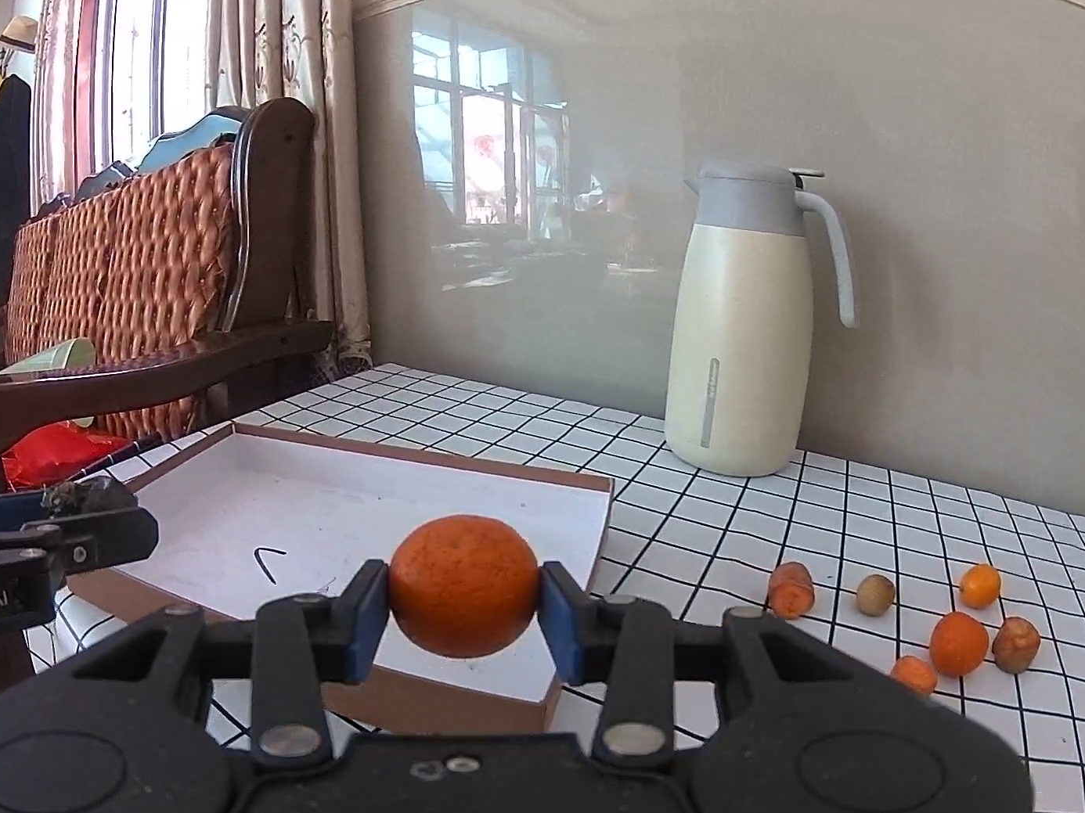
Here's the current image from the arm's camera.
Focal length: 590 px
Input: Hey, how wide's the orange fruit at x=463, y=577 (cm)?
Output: 3.3 cm
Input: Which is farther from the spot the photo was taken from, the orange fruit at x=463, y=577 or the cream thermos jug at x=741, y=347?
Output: the cream thermos jug
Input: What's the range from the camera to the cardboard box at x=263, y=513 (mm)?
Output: 436 mm
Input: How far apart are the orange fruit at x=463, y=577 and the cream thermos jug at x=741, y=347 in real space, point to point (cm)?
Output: 40.6 cm
